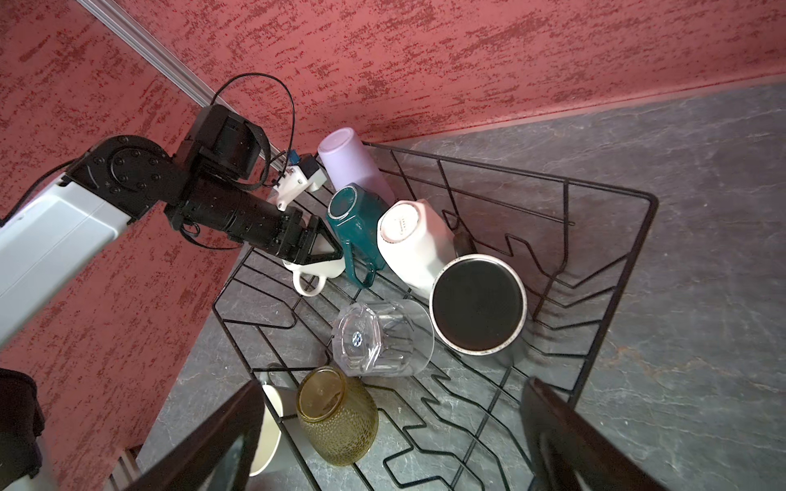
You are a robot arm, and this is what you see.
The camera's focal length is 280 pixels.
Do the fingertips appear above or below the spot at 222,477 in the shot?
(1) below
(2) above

(2)

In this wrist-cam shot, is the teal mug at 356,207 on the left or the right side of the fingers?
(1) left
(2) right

(1)

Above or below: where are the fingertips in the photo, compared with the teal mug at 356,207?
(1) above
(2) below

(2)

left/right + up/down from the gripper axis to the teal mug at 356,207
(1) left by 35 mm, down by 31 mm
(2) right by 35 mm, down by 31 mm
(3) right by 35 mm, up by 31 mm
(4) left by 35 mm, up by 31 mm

(1)

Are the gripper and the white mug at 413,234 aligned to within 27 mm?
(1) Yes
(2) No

(2)

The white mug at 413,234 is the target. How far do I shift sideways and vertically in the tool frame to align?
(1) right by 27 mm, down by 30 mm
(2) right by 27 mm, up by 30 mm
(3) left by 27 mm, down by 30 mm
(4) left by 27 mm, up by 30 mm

(1)

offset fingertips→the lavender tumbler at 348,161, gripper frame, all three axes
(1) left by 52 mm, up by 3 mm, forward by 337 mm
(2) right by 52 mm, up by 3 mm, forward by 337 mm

(1)

